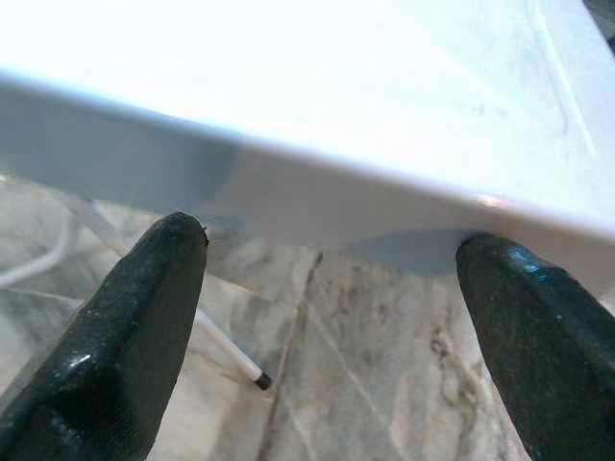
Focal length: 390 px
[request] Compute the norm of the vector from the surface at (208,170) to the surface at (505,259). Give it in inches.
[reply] 2.7 inches
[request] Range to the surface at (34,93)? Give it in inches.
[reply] 2.9 inches
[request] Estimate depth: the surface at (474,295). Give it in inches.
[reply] 3.7 inches
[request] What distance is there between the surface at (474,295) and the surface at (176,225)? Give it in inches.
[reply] 2.8 inches
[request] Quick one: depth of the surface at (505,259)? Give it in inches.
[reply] 3.2 inches
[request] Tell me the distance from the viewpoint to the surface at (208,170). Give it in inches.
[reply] 3.4 inches
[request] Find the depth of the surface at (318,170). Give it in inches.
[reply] 3.3 inches
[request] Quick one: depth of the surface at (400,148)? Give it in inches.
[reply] 3.6 inches
